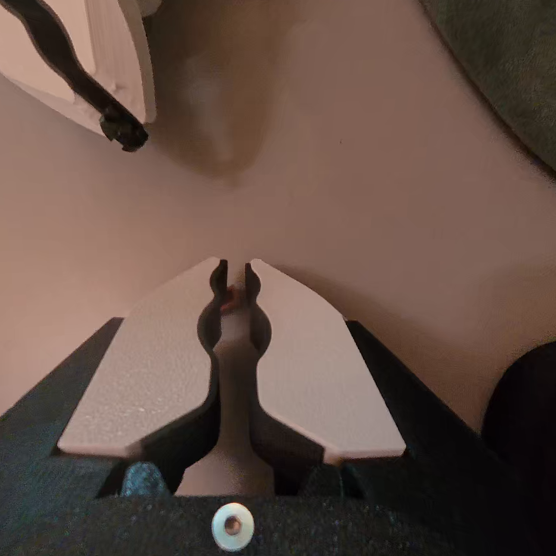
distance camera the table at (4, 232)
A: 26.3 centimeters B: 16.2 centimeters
B
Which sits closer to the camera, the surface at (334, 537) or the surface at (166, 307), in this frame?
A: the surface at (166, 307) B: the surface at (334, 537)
B
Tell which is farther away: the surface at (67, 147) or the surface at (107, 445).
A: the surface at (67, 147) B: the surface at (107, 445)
A
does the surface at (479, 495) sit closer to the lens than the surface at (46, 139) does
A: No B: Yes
B
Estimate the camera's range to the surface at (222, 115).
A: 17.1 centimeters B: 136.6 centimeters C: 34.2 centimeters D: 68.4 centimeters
A
